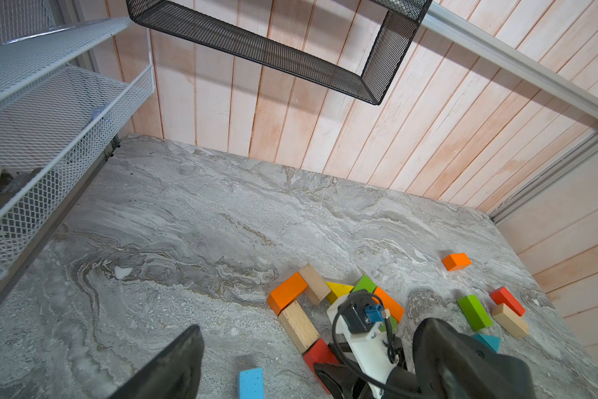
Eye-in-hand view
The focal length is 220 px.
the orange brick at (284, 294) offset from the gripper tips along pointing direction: 19 cm
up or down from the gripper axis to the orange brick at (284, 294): Down
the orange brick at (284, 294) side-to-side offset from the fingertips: 4 cm left
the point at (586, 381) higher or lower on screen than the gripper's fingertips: Lower
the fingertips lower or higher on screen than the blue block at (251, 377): Higher
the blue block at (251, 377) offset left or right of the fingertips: 7 cm left
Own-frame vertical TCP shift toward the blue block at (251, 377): Down
